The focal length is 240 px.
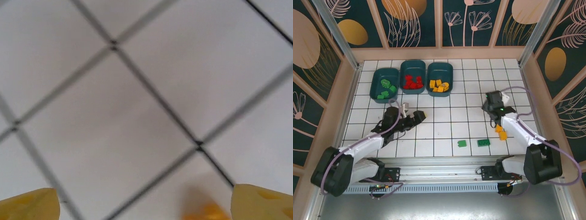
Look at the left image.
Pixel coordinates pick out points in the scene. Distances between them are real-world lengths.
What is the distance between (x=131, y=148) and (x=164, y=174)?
3.0 centimetres

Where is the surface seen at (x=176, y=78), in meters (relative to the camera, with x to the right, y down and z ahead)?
(0.022, -0.024, 0.179)

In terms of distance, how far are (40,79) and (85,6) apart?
0.070m

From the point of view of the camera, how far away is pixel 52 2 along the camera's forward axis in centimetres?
19.8

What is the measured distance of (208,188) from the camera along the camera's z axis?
16.4cm

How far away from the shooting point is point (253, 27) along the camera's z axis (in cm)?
18.0

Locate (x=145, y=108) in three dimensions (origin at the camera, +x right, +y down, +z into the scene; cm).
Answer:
(-0.1, -0.1, 17.7)

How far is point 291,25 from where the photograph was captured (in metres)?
0.178

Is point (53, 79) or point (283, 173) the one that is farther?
point (53, 79)

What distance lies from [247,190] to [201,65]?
4.47 inches

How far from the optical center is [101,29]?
19.0 centimetres

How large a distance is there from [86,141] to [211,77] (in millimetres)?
104

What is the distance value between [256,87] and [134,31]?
100 millimetres

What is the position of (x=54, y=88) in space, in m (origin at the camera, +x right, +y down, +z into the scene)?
(-0.072, -0.017, 0.185)

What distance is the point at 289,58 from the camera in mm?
174

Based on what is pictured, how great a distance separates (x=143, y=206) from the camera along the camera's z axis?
0.544 feet

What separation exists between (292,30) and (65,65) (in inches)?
6.81

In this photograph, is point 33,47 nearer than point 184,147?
No

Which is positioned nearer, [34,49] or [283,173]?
[283,173]

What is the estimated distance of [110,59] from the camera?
18.5 cm

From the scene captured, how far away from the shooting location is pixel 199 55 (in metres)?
0.180
